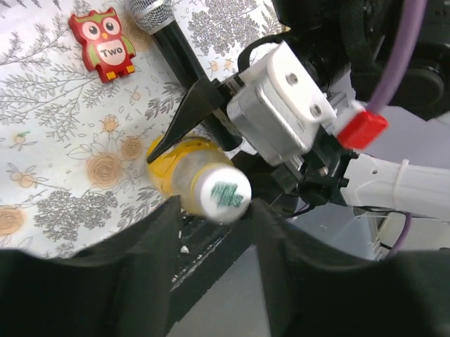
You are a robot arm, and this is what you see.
**If this photo were cropped to just its left half, would most of the microphone survive the crop?**
yes

**If you set aside whichever of the microphone and the white cap at x=222, y=189 is farther from the camera, is the white cap at x=222, y=189 what remains?**
yes

**If this photo were rotated 90 degrees counterclockwise, would the white cap at x=222, y=189 end up below or above the microphone?**
above

**If this image loads line by line from the top down, which of the microphone or the white cap at x=222, y=189 appears on screen first?**
the microphone

**Calling sorted(objects, key=lambda o: o.y) on pixel coordinates with y pointing down, which is last, the white cap at x=222, y=189 or the microphone?**
the white cap

